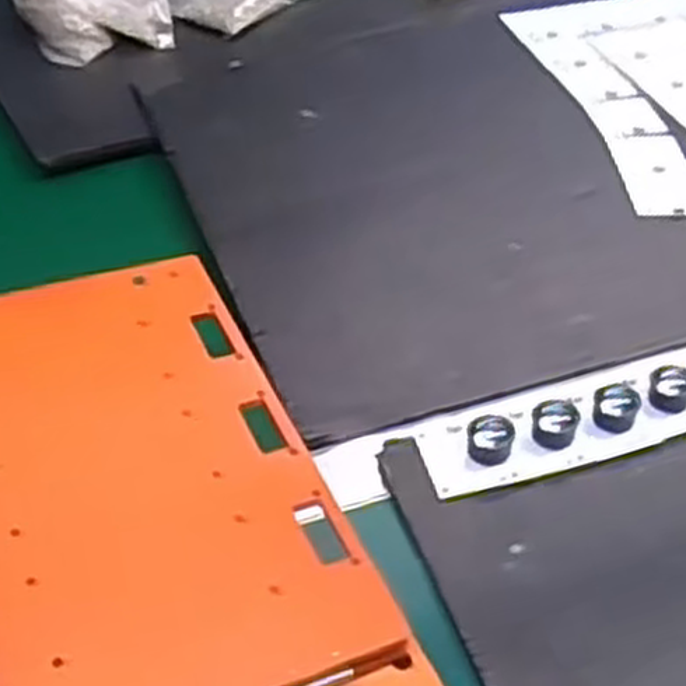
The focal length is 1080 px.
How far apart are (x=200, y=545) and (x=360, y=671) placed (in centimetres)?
7.7

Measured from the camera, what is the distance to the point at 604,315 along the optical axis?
0.60m

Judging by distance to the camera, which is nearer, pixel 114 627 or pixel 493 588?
pixel 114 627

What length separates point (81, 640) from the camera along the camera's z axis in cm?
37.8

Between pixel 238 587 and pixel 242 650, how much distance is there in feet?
0.09

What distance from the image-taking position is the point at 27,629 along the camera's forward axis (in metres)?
0.38

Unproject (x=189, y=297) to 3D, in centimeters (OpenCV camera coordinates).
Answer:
(-7.2, -2.1, 51.3)

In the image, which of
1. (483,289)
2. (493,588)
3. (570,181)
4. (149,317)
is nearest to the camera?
(493,588)

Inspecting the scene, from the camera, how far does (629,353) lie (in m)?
0.58

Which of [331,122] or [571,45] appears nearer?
[331,122]

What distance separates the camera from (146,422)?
456 mm

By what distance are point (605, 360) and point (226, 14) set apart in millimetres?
416

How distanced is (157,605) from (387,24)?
56.1 cm

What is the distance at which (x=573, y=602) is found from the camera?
1.478 ft

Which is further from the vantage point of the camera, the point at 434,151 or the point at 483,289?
the point at 434,151

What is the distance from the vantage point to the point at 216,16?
82.5 cm

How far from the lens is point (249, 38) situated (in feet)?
2.67

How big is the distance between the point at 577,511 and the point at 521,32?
0.46 meters

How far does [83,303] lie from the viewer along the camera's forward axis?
503mm

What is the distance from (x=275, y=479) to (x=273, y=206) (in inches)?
10.31

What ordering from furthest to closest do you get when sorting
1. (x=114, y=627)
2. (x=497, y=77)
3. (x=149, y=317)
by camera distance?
(x=497, y=77)
(x=149, y=317)
(x=114, y=627)

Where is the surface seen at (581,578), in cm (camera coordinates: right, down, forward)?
(10.2, 10.1, 45.9)

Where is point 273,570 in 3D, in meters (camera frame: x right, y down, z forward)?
(-0.026, 0.085, 0.405)
